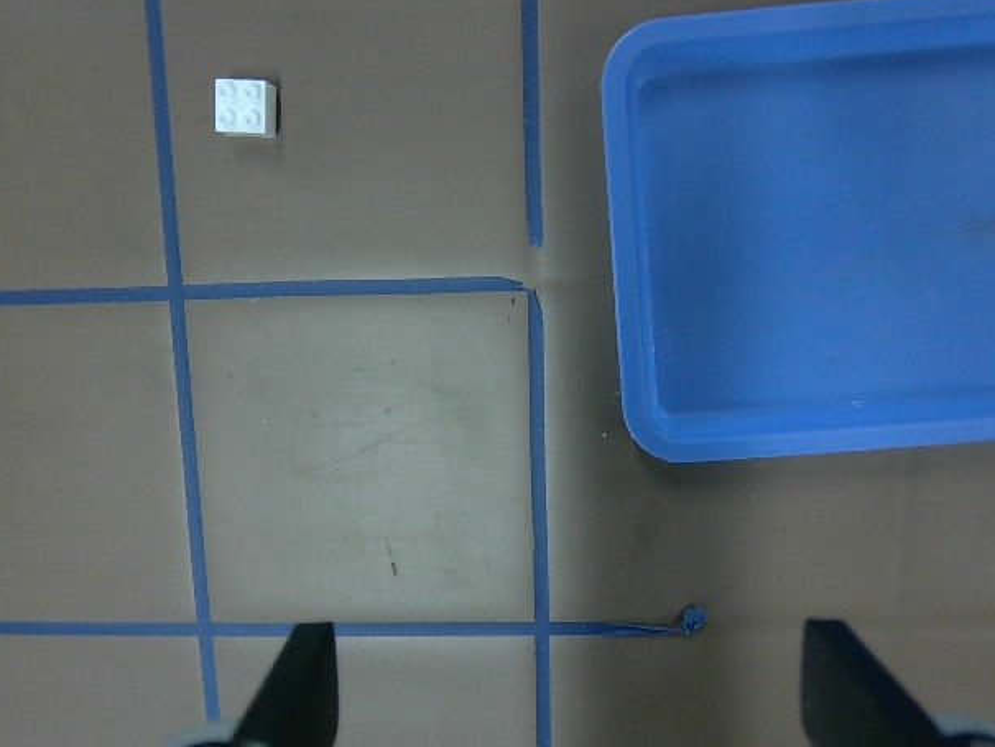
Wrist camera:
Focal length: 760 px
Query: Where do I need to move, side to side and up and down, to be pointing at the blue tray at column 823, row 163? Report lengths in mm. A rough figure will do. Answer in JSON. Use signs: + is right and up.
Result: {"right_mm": 180, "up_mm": 143}
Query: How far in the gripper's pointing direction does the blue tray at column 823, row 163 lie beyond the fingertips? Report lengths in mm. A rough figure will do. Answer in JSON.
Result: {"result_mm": 330}
